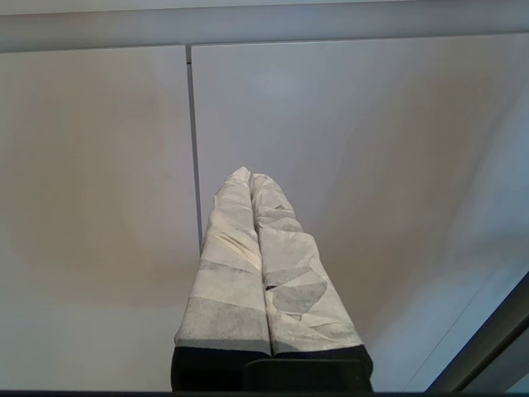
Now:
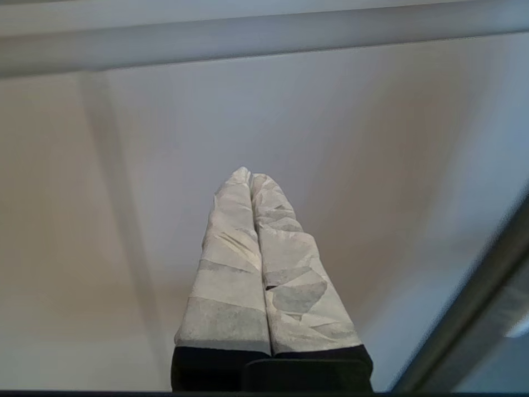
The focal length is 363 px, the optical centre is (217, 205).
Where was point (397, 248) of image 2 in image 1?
[424, 243]
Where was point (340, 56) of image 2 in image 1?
[371, 49]
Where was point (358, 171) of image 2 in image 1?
[387, 162]
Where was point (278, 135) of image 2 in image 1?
[309, 122]
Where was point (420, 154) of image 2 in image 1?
[450, 147]
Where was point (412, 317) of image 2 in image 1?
[439, 317]
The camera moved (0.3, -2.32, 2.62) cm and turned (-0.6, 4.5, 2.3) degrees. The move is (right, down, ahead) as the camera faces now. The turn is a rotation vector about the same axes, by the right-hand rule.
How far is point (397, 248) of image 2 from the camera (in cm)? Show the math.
Same point in image 1: (424, 243)
Lens distortion: small
With the camera's turn undone = (424, 243) rotated by (0.6, -4.5, -2.3) degrees = (389, 230)
Disparity in y = 230 - 248 = -18 px
Pixels from centre = 230 - 205 = 25 px
Depth = (focal length * move down - pixels from centre * move ahead) / disparity = (363 * (-2.32) - 25 * 2.62) / (-18) = (-842.16 - 65.5) / (-18) = -907.66 / (-18) = 50.4 cm
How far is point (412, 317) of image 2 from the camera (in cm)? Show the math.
Same point in image 1: (439, 317)
Lens distortion: small
With the camera's turn undone = (439, 317) rotated by (0.6, -4.5, -2.3) degrees = (405, 300)
Disparity in y = 300 - 317 = -17 px
Pixels from centre = 300 - 205 = 95 px
Depth = (focal length * move down - pixels from centre * move ahead) / disparity = (363 * (-2.32) - 95 * 2.62) / (-17) = (-842.16 - 248.9) / (-17) = -1091.06 / (-17) = 64.2 cm
